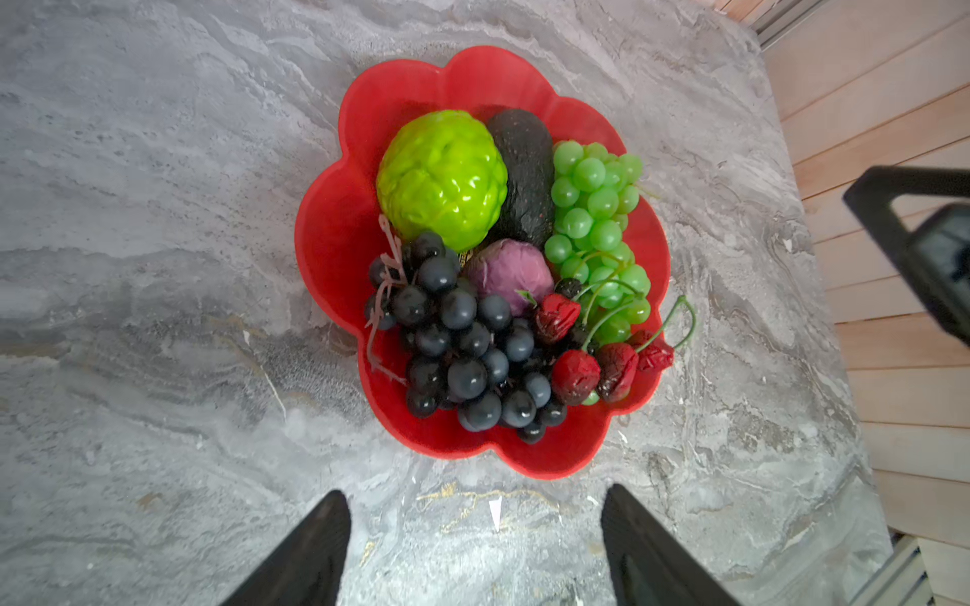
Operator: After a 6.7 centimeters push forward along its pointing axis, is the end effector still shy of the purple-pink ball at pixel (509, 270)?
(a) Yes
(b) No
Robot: (a) Yes
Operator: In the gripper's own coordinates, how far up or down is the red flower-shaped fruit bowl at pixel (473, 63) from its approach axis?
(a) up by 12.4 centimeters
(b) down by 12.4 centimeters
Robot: (a) up by 12.4 centimeters
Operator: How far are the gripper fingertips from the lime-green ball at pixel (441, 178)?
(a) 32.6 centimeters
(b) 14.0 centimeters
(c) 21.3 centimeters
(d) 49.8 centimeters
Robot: (b) 14.0 centimeters
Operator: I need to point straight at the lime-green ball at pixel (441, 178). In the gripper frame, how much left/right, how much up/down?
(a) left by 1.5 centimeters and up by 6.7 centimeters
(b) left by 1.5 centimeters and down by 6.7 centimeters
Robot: (a) left by 1.5 centimeters and up by 6.7 centimeters
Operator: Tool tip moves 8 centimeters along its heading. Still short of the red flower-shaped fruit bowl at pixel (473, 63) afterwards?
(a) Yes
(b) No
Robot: (a) Yes
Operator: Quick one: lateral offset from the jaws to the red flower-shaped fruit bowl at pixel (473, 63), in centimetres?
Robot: right by 0.2 centimeters
